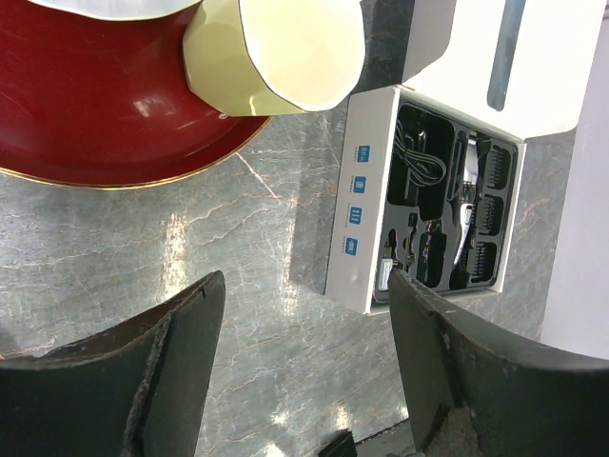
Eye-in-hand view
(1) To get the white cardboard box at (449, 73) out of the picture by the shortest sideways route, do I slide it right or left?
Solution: Right.
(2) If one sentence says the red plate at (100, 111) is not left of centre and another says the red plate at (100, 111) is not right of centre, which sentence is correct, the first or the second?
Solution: The second.
